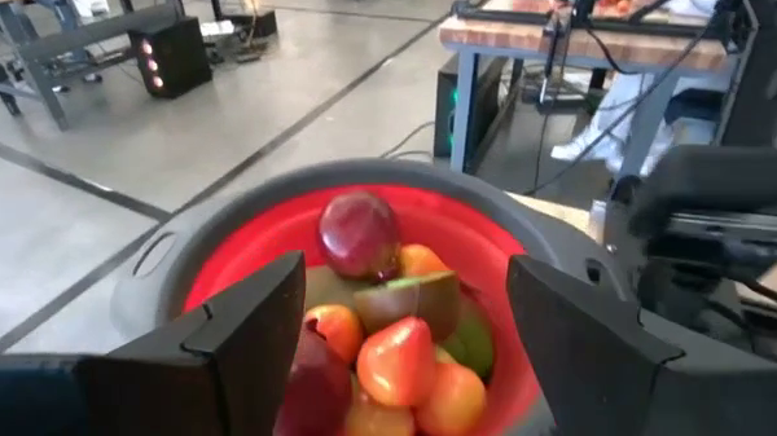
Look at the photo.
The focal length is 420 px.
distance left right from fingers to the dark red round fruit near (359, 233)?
Left by 0.6 inches
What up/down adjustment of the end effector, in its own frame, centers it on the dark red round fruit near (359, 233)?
Down by 1.2 inches
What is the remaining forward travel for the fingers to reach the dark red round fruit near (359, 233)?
3.9 inches
